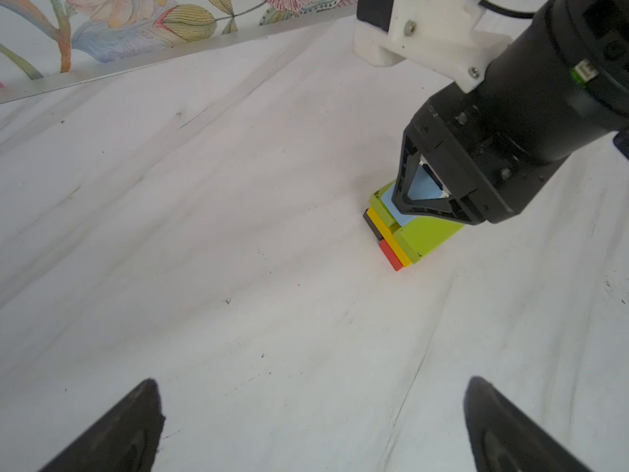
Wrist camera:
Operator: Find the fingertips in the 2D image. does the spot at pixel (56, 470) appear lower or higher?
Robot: lower
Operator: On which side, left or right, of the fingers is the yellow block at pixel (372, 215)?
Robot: right
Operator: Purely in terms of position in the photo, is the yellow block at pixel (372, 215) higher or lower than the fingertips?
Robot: higher
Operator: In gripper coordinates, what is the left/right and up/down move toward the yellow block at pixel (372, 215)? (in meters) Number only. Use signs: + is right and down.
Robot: (0.058, 0.040)
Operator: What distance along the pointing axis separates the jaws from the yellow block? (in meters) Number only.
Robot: 0.203
